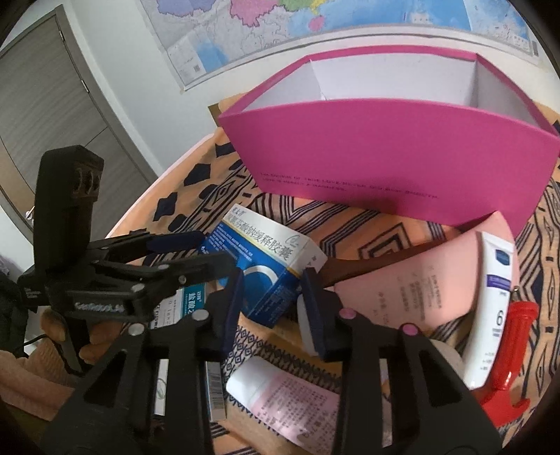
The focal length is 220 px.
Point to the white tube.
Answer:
[494, 301]

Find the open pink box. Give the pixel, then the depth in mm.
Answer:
(392, 165), 131 mm

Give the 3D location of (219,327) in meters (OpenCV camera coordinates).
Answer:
(-0.020, 0.040, 0.073)

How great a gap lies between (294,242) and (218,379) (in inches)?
4.72

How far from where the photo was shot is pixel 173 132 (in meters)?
0.857

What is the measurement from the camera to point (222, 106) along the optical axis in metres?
0.520

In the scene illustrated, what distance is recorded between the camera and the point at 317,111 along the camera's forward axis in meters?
0.130

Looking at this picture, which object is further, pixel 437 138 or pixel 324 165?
pixel 324 165

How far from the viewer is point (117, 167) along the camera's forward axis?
106.3cm

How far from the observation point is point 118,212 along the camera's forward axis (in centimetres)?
112.2

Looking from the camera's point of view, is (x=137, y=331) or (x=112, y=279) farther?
(x=112, y=279)

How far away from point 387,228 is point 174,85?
0.788 metres

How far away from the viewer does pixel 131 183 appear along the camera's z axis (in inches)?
45.93

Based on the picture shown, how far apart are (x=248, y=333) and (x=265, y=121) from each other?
0.167m

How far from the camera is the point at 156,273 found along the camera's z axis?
10.9cm

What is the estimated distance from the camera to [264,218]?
163 millimetres

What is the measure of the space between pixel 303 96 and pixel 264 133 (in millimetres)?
185

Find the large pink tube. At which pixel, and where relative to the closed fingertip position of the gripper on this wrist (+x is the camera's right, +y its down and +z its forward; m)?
(420, 280), offset (0.082, -0.003, -0.033)

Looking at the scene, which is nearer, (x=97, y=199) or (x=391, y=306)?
(x=391, y=306)

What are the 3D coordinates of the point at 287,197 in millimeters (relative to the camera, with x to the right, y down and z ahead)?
(18, -25, 239)

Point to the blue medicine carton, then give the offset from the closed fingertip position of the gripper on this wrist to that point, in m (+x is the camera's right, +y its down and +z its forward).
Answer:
(266, 266), offset (-0.004, -0.008, 0.000)
